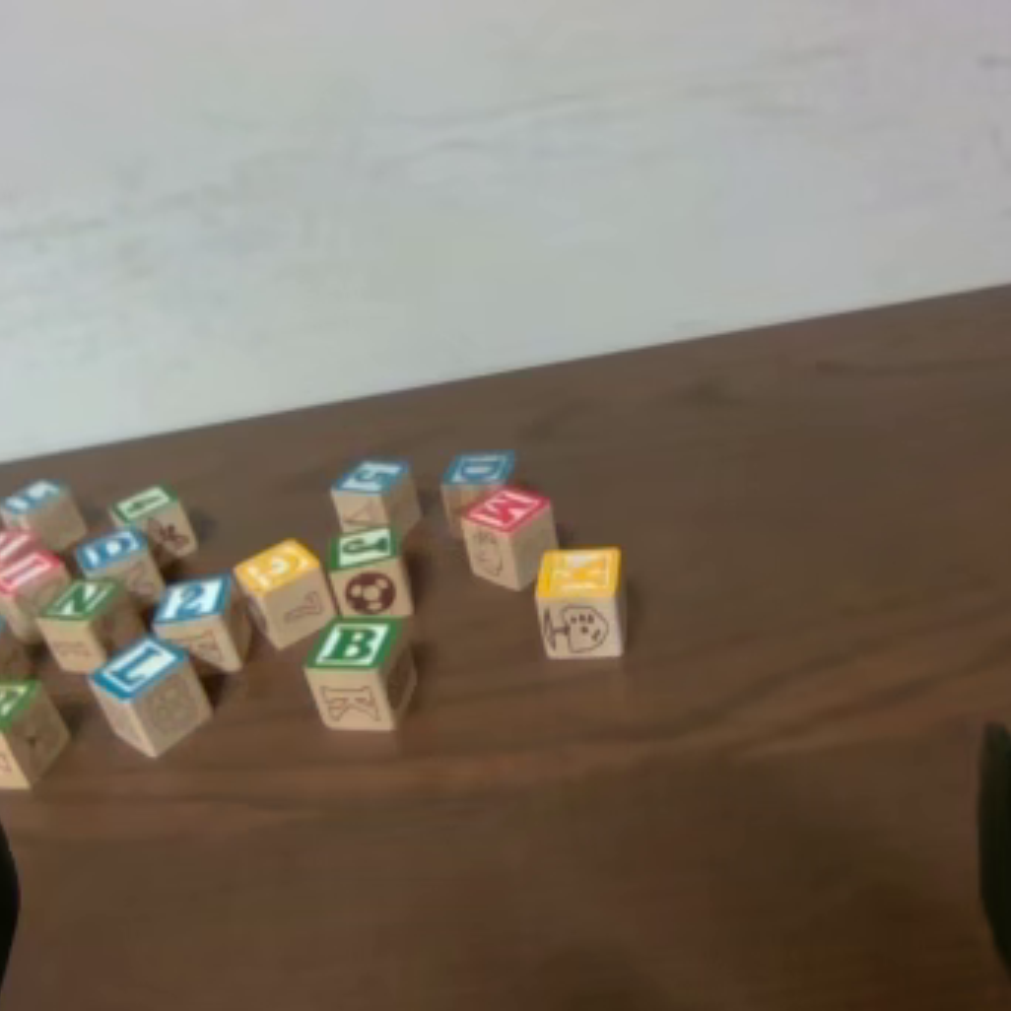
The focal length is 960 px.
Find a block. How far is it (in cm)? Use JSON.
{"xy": [362, 678], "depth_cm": 34.5}
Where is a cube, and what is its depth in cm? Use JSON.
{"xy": [1, 728], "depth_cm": 35.5}
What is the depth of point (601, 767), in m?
0.324
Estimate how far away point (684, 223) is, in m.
0.575
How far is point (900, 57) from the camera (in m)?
0.528
